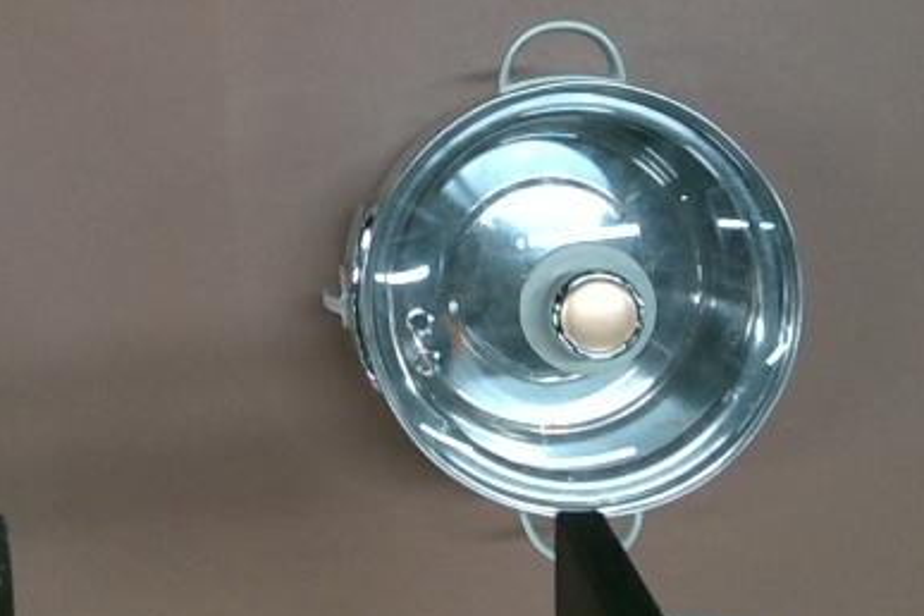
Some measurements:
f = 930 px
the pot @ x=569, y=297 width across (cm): 24.9
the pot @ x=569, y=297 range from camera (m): 0.473
